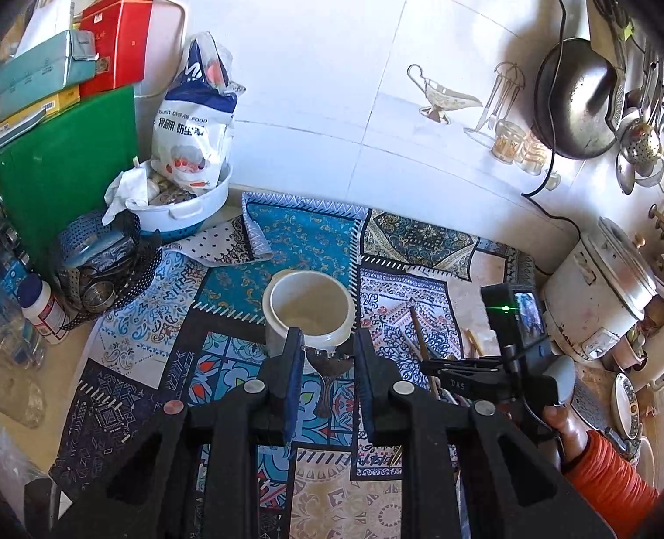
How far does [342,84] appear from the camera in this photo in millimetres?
336

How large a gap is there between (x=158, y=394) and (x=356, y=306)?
29.4 centimetres

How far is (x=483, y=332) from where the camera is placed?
0.41m

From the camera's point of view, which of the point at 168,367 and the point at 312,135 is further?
the point at 312,135

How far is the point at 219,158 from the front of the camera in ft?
1.08

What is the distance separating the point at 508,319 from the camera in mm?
181

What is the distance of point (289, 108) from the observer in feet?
1.21

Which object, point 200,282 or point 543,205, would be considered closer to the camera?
point 200,282

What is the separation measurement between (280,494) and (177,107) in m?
0.49

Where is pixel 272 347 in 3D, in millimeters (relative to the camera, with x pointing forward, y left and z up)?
(276, 64, -84)

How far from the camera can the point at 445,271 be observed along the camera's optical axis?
492mm

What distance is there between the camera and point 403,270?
1.548ft

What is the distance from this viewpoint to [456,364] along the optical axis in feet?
0.89

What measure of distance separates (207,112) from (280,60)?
14.6 centimetres

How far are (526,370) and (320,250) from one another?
1.189 feet

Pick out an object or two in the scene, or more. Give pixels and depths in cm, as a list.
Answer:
- white cup [308,306]: 29.6 cm
- metal spoon [327,372]: 12.7 cm

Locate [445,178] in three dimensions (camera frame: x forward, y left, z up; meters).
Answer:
(0.426, -0.201, 0.162)

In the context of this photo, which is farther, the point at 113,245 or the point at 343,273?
the point at 343,273
